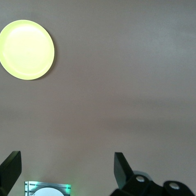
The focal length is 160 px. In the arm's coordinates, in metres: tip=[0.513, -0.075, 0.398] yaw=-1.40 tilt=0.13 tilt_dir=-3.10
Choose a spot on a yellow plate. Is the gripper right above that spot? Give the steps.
Yellow plate: pixel (26, 49)
Going straight down, the gripper lands at: (77, 88)
Offset right in the picture ≈ -0.165 m
Offset up in the picture ≈ 0.130 m
Picture right, in the arm's axes = (cos(yaw), sin(yaw)) = (cos(-1.40), sin(-1.40)) = (0.170, -0.985)
Picture up, in the arm's axes = (-sin(yaw), cos(yaw)) = (0.985, 0.170)
Move = offset right × picture right + offset up × picture up = -0.165 × (0.170, -0.985) + 0.130 × (0.985, 0.170) = (0.100, 0.185) m
New position = tip + move = (0.513, -0.075) + (0.100, 0.185) = (0.613, 0.110) m
Distance to move = √(0.100² + 0.185²) = 0.210 m
Lined up (within 0.02 m)? 0.210 ≥ 0.02, so no
